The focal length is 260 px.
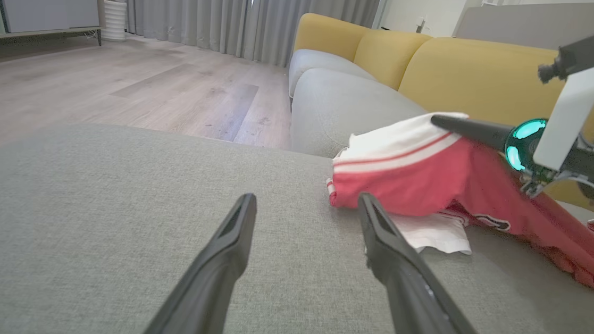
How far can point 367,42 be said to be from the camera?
2331 millimetres

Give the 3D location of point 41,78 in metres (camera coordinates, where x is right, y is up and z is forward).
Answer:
(-1.403, 0.489, 1.428)

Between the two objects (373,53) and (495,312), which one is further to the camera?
(373,53)

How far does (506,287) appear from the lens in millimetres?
218

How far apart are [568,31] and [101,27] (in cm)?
318.5

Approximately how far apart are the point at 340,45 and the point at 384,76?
103.4 cm

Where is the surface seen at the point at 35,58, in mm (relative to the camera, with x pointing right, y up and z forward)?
(-1715, 712, 1697)

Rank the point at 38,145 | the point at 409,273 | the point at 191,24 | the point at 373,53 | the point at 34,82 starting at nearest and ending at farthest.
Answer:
the point at 409,273 → the point at 38,145 → the point at 34,82 → the point at 373,53 → the point at 191,24

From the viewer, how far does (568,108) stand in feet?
0.564

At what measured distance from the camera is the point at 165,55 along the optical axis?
8.380 feet

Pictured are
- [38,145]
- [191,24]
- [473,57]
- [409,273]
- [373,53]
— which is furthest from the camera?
[191,24]

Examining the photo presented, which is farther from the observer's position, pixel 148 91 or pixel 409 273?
pixel 148 91

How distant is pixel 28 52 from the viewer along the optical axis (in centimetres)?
178.9

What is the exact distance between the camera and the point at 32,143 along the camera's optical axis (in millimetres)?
300

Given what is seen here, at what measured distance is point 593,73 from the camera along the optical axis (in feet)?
0.551

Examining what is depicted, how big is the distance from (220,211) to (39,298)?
12.9 cm

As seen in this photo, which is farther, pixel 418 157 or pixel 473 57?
pixel 473 57

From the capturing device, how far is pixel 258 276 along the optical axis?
0.605ft

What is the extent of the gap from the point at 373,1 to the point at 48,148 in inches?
147.94

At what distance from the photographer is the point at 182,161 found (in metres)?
0.309

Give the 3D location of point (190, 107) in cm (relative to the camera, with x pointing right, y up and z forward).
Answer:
(-60.4, 33.9, 151.3)

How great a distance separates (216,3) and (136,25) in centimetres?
101.9

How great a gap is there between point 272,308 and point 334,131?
0.522 meters
